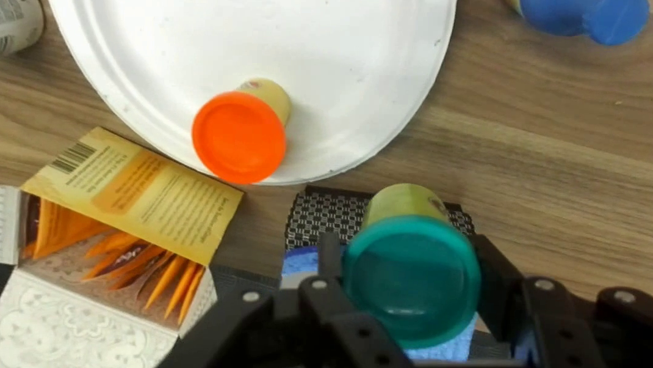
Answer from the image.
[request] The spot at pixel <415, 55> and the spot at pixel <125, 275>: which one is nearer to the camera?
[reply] the spot at pixel <415, 55>
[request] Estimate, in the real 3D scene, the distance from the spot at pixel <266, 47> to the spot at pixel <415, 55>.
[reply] roughly 3.4 inches
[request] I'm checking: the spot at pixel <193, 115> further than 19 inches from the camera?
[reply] no
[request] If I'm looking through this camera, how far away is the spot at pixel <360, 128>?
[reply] roughly 10.8 inches
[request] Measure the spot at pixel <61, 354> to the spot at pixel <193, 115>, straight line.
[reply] roughly 6.9 inches
